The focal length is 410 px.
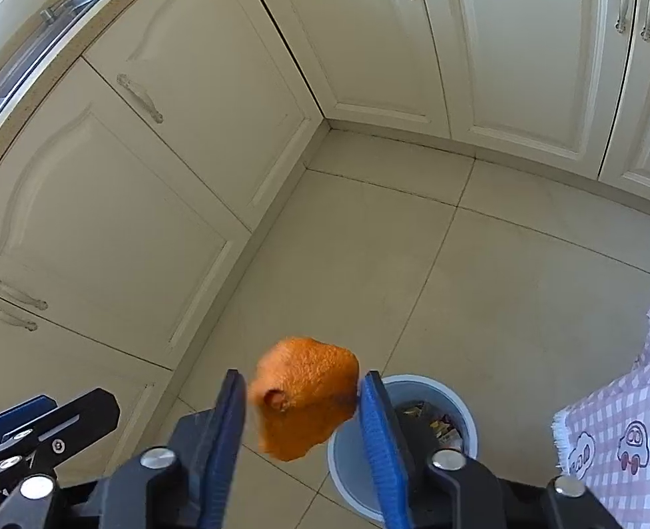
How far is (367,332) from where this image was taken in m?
0.984

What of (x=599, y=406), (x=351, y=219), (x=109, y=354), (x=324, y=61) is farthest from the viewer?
(x=351, y=219)

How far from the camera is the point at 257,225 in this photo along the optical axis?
1130mm

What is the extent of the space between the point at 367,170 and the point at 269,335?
1.820 feet

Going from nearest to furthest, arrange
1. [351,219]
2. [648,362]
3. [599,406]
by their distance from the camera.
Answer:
[599,406], [648,362], [351,219]

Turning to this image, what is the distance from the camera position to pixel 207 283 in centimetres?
102.1

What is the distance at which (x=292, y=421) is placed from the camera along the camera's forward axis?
116mm

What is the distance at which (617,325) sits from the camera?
0.778m

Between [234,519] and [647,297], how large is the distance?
3.795 ft

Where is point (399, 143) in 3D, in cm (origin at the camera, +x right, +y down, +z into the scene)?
(23.0, -36.8, 119.9)

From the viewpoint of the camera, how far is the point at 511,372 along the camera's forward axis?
82.7cm

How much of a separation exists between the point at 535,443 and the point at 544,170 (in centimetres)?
68.4

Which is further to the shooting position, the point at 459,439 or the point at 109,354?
the point at 109,354

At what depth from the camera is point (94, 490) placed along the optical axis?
0.212ft

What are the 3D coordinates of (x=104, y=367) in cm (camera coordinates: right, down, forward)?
(-48.9, 22.7, 80.2)

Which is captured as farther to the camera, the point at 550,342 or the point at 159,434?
the point at 159,434

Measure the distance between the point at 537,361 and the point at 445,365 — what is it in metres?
0.216

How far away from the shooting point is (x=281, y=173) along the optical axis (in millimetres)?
1142

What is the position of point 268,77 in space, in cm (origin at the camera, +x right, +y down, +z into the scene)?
(-13.8, -47.9, 97.0)

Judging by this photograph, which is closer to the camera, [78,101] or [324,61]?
[78,101]

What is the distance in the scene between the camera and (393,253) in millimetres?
1053

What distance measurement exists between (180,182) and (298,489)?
2.460 ft

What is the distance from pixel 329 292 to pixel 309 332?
0.385ft
